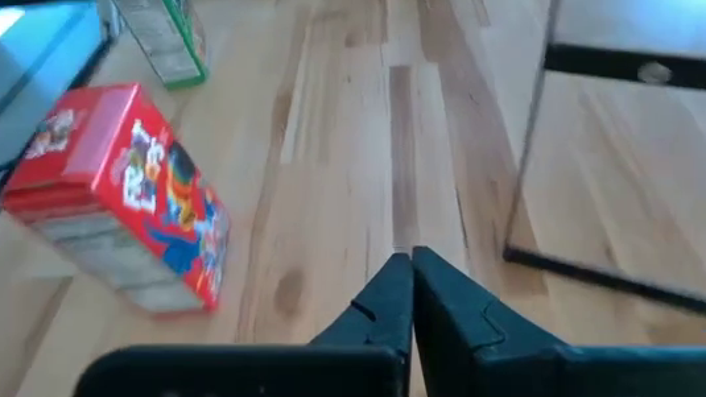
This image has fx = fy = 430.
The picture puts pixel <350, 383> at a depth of 0.036 m.
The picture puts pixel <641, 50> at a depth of 0.135 m.
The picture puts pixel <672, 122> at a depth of 0.300 m.
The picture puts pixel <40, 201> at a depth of 0.180 m.
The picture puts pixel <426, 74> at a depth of 0.378 m.
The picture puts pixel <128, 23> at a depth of 0.370 m.
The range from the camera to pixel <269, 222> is 0.304 m.
